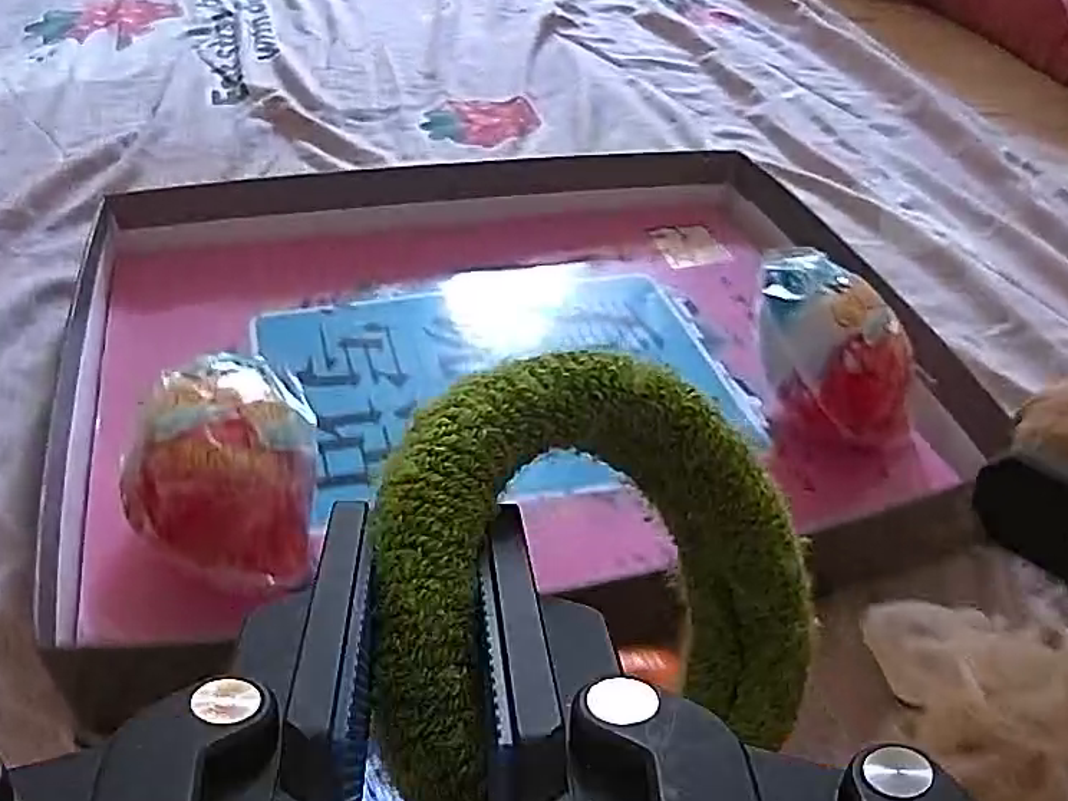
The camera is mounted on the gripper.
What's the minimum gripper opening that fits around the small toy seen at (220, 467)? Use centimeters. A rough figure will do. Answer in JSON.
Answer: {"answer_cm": 5}
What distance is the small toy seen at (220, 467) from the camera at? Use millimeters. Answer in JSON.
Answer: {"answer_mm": 222}
